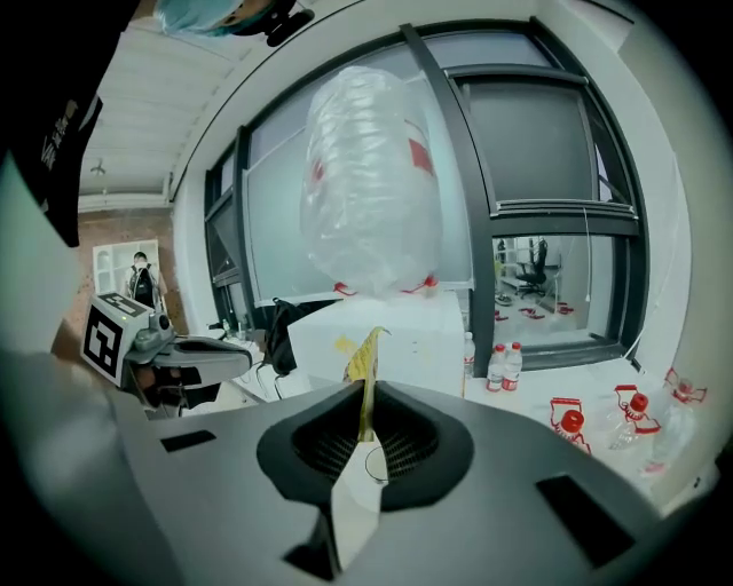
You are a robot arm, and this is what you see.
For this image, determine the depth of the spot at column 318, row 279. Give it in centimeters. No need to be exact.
approximately 110 cm
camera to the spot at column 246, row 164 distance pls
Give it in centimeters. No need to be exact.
approximately 128 cm
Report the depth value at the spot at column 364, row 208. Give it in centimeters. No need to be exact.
approximately 21 cm
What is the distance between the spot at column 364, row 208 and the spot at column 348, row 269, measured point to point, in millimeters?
approximately 90 mm
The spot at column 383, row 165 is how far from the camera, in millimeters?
approximately 211 mm
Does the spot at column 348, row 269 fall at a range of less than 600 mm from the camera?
yes
